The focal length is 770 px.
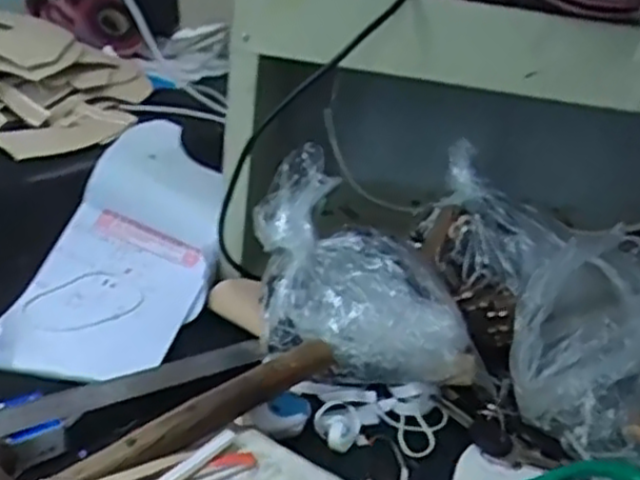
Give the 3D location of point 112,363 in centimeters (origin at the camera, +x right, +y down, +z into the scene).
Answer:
(-15.1, 9.0, 55.7)

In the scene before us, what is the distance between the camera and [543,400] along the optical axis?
1.682 feet

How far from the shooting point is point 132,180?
71.7 cm

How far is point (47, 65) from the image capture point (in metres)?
0.78

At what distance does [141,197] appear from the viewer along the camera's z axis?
714 millimetres

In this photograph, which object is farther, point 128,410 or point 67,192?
point 67,192

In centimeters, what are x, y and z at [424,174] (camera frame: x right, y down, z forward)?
(11.9, -7.5, 87.1)

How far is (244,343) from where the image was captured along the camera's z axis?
615 mm

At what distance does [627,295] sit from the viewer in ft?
1.84

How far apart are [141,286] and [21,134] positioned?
208 mm

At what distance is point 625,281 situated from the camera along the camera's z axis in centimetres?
55.5

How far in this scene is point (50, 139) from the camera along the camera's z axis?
0.74 m

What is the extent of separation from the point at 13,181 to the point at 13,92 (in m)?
0.14

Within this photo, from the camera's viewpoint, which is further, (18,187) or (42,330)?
(18,187)

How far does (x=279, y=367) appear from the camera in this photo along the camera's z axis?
0.50m

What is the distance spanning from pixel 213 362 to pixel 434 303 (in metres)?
0.18

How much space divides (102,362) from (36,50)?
0.42 meters

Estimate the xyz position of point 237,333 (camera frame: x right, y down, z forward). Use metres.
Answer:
(-0.067, 0.075, 0.620)

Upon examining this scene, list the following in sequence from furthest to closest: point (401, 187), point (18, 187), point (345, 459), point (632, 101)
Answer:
point (401, 187), point (18, 187), point (632, 101), point (345, 459)

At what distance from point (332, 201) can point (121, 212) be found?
0.807 ft

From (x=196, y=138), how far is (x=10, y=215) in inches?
9.38

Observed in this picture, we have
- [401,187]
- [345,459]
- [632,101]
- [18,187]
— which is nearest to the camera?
[345,459]
